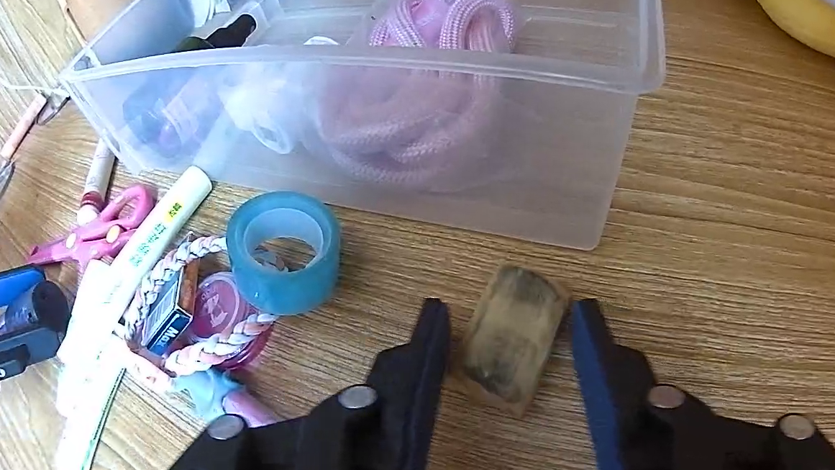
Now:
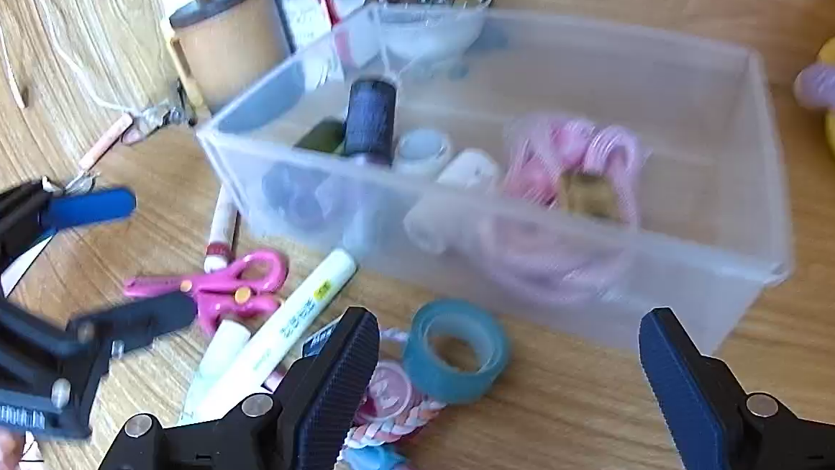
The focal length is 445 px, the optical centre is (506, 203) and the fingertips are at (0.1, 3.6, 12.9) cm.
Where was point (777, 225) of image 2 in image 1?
[647, 26]
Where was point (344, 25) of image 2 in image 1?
out of view
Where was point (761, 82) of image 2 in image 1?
out of view
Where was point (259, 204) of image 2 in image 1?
[132, 143]
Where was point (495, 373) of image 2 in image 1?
[326, 269]
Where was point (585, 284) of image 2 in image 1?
[433, 152]
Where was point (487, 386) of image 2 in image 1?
[326, 291]
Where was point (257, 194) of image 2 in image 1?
[127, 133]
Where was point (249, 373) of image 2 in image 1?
[101, 308]
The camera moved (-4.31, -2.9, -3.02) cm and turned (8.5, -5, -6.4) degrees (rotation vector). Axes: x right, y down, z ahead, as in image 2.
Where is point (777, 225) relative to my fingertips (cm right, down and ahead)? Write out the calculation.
In image 1: (647, 26)
Lens distortion: too large to triangulate
Depth by eye ≈ 12.4 cm
Right of the camera ≈ 8.7 cm
Down from the camera ≈ 0.7 cm
From the fingertips = (right, down, depth) - fingertips = (8.7, 0.7, 12.4) - (0.1, 3.6, 12.9) = (8.6, -2.9, -0.5) cm
Is that point where the fingertips would close? no
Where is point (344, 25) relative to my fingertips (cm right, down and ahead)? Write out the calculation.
In image 1: out of view, so can't triangulate
Depth by eye ≈ 26.2 cm
Right of the camera ≈ -10.6 cm
Down from the camera ≈ -11.7 cm
From the fingertips = (right, down, depth) - fingertips = (-10.6, -11.7, 26.2) - (0.1, 3.6, 12.9) = (-10.7, -15.3, 13.3) cm
Is that point where the fingertips would close? no
